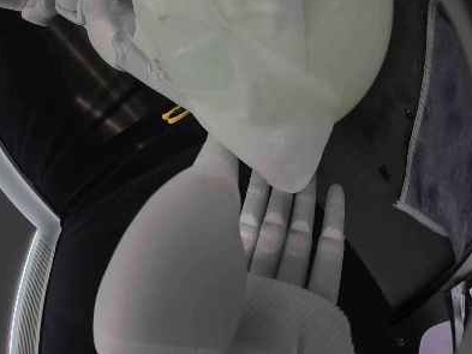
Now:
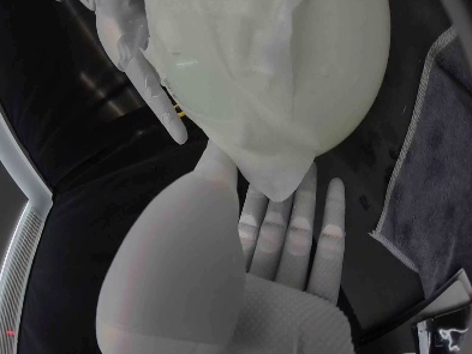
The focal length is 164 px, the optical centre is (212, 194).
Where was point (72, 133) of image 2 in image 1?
[73, 157]
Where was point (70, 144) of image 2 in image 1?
[72, 168]
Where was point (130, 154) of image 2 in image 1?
[132, 169]
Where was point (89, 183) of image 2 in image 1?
[95, 204]
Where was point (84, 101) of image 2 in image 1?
[82, 123]
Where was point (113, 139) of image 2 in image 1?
[114, 157]
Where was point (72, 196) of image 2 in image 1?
[79, 219]
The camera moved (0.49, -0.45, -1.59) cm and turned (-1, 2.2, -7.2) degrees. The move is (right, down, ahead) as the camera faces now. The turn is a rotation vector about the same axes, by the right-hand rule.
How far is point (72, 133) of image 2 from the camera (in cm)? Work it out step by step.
In image 1: (73, 157)
Lens distortion: too large to triangulate
Estimated depth ≈ 87.1 cm
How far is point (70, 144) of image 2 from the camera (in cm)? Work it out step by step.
In image 1: (72, 168)
Lens distortion: too large to triangulate
Estimated depth ≈ 90.3 cm
